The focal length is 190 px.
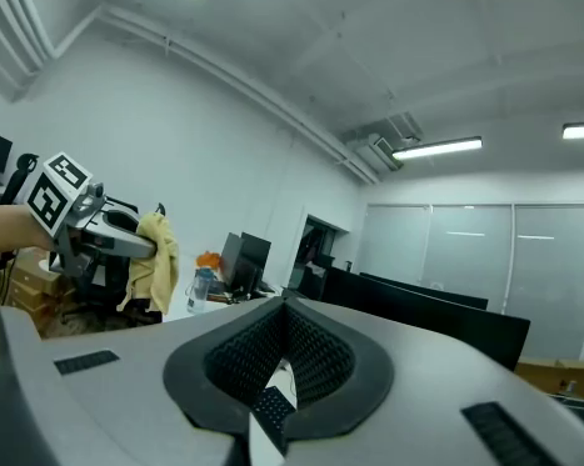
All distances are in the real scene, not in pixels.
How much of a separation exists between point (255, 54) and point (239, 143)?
1.254 metres

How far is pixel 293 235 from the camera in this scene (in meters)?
2.808

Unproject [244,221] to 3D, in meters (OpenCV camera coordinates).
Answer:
(-0.600, -0.135, 2.348)

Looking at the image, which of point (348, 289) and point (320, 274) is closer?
point (348, 289)

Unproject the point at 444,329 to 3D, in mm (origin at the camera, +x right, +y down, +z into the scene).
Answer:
(342, 231, 348)

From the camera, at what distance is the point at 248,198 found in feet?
7.650

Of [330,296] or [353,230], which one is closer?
[330,296]

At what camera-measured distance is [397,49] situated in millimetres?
1353

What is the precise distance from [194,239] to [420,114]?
360.5 cm

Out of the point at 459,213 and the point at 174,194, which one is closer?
the point at 174,194

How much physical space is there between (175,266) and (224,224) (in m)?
2.023

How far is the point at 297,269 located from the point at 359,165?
6.910ft

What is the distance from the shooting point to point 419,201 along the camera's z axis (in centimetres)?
262.7

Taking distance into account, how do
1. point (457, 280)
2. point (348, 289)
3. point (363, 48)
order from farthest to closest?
point (457, 280)
point (363, 48)
point (348, 289)

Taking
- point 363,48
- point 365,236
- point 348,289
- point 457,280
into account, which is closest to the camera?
point 348,289

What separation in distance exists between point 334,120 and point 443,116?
1768 mm

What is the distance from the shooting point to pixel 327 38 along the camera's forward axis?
1294 mm

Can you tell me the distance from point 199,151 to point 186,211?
2.302ft

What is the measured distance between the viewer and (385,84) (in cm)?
190.0

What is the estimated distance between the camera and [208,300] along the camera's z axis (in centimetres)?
112.1

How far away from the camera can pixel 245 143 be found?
7.205ft

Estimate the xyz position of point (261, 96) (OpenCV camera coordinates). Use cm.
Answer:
(-36.4, -160.5, 187.5)

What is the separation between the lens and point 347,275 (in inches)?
24.94
